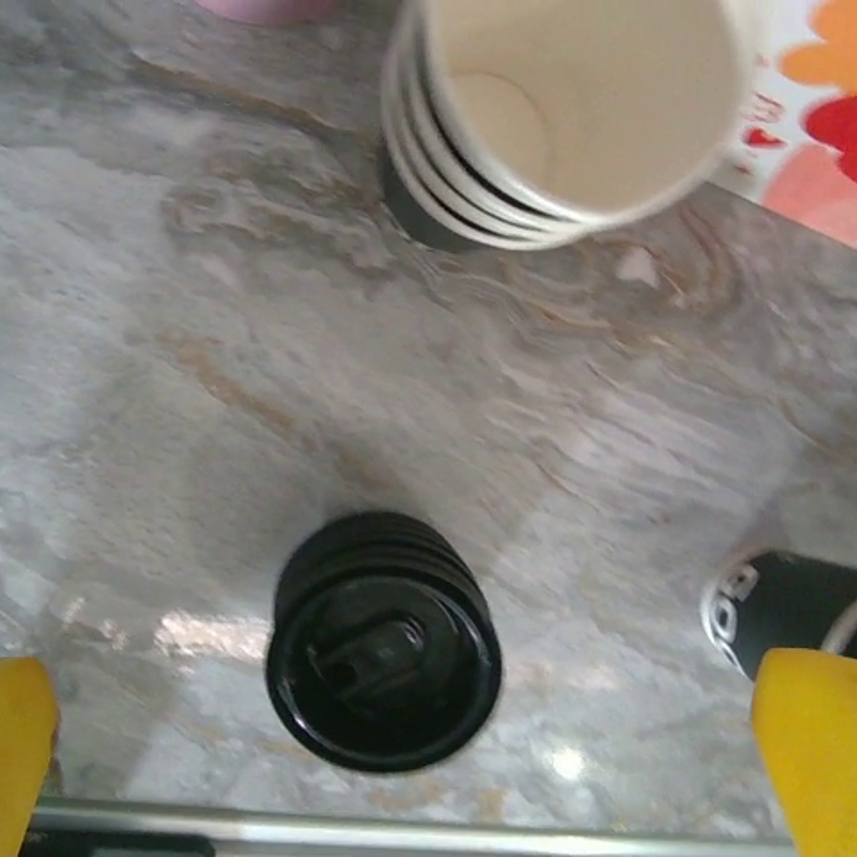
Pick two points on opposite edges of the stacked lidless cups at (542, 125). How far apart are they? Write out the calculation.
Real size: about 9.9 cm
Edge pixels: (381, 125), (736, 125)
Size in the image = 736 - 381 = 355 px
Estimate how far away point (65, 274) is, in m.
0.30
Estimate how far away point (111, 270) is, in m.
0.31
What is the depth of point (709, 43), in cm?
18.6
